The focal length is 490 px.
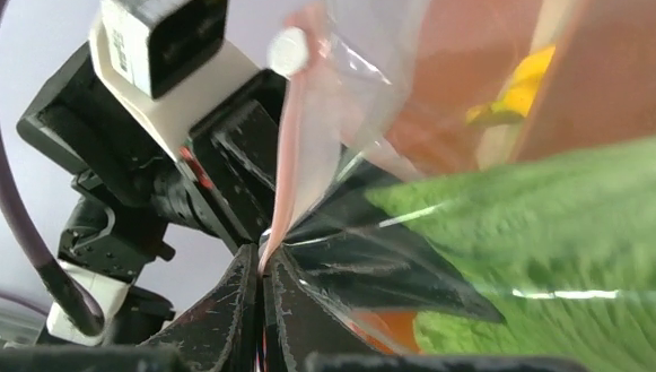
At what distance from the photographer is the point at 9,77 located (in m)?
0.686

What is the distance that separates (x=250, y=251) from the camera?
13.3cm

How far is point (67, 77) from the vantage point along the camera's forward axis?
221 mm

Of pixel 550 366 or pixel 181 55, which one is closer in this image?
pixel 550 366

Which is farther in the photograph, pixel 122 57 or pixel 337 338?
pixel 122 57

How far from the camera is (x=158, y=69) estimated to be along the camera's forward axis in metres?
0.174

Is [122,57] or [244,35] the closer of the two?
[122,57]

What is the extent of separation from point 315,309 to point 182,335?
27 millimetres

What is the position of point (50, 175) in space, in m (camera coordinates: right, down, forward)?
(-0.433, -0.016, 0.717)

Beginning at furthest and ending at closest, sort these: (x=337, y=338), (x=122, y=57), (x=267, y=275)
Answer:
1. (x=122, y=57)
2. (x=267, y=275)
3. (x=337, y=338)

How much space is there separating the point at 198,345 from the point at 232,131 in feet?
0.382

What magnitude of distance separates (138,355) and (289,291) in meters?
0.072

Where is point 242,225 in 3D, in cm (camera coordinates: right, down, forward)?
(-3.5, 1.6, 19.3)

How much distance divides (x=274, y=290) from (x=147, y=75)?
10.8 centimetres

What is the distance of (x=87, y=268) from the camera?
0.315 metres

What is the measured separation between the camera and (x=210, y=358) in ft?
0.223

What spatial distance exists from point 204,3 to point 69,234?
0.198 metres

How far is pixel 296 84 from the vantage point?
0.179m

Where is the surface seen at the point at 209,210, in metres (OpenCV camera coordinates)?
(-0.050, 0.010, 0.202)

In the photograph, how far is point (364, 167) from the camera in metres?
0.185

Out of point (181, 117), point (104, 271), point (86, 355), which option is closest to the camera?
point (86, 355)

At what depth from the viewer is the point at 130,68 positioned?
0.176 m

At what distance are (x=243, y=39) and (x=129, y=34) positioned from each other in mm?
587
